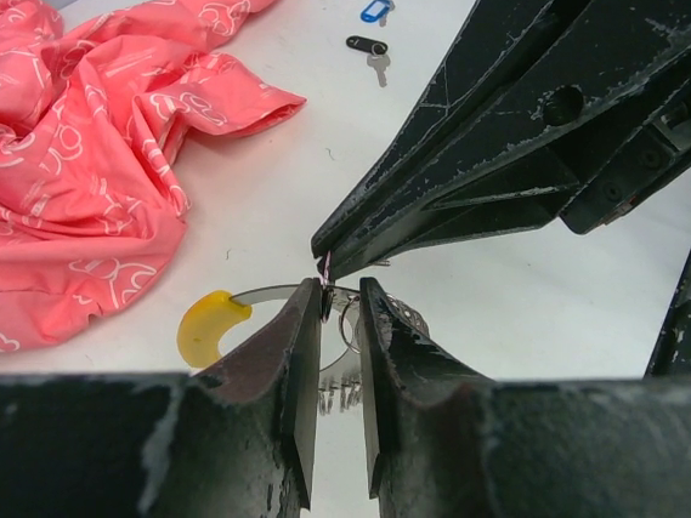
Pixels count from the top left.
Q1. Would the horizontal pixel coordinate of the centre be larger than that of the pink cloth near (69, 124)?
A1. Yes.

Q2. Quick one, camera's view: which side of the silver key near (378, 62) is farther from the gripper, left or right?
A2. Right.

